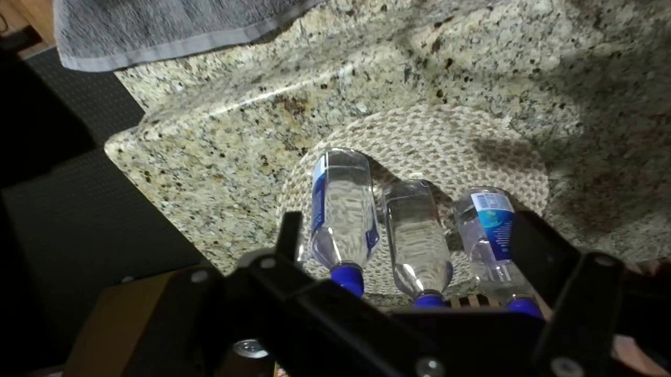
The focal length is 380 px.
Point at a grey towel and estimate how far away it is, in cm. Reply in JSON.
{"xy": [115, 33], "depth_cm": 46.0}
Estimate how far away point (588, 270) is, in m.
0.113
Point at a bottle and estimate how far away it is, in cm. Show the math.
Position in the image: (418, 244)
Endpoints: (390, 248), (445, 240)
Apparent size = √((445 − 390)² + (248 − 240)²) = 56 px
Real size ≈ 6.5 cm
Distance from the camera = focal length × real size ÷ apparent size = 380 × 6.5 ÷ 56 = 44.1 cm
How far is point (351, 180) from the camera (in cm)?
42.4
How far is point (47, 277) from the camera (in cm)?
220.0
